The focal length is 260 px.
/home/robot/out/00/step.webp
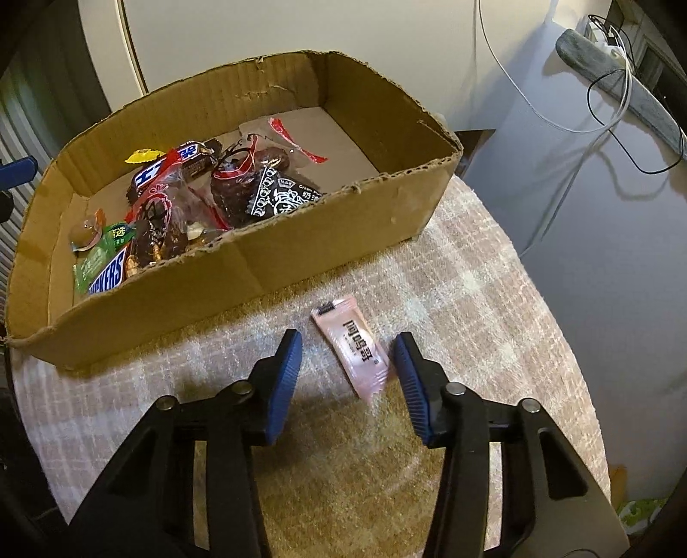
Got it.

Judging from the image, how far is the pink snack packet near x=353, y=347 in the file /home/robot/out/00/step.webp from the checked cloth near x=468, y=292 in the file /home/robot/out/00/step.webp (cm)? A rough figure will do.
7cm
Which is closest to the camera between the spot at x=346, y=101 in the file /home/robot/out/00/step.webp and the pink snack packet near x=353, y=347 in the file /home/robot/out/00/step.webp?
the pink snack packet near x=353, y=347 in the file /home/robot/out/00/step.webp
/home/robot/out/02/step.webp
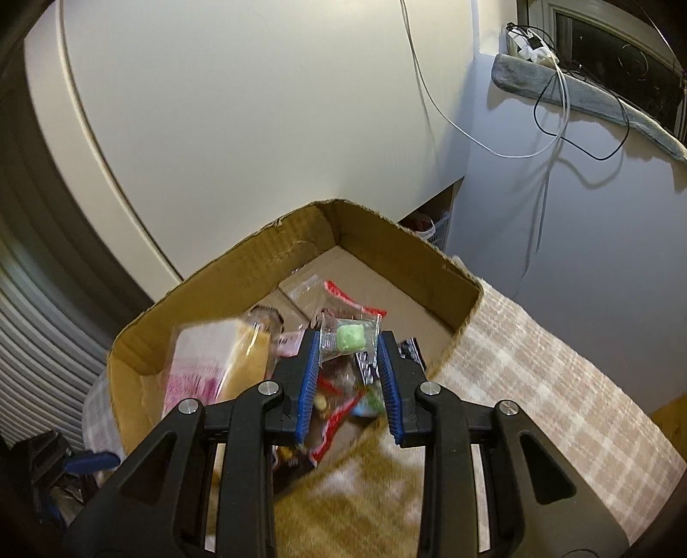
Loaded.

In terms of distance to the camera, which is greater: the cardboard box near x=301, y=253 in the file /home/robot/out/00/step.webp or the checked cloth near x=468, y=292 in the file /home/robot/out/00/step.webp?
the checked cloth
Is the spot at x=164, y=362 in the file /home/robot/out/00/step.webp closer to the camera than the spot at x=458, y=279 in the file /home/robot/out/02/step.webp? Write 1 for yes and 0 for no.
1
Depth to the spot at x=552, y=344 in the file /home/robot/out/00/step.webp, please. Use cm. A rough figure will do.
13cm
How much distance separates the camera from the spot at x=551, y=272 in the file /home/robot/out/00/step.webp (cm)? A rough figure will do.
46cm
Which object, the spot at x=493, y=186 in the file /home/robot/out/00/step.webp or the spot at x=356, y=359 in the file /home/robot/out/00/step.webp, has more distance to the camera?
the spot at x=493, y=186 in the file /home/robot/out/00/step.webp
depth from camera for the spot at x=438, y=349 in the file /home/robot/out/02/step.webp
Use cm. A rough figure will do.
19cm
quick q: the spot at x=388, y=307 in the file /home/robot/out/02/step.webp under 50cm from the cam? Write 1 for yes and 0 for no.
1
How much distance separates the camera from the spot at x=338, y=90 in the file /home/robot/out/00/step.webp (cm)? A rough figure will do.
18cm
